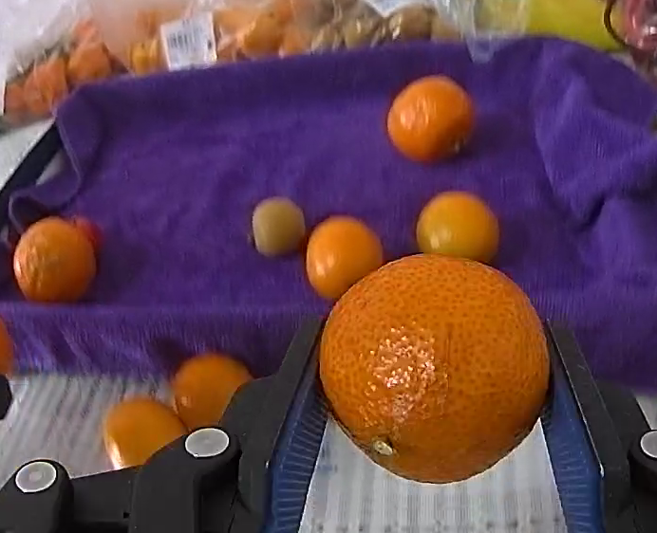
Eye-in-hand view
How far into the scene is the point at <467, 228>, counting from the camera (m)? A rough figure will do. 0.22 m.
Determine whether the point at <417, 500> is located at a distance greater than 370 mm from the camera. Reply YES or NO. NO.
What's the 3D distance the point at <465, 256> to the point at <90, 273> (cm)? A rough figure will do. 17 cm.
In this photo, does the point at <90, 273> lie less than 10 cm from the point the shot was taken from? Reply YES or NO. NO.
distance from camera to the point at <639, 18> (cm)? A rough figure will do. 31 cm.
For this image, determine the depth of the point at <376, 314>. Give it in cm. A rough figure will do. 10 cm.
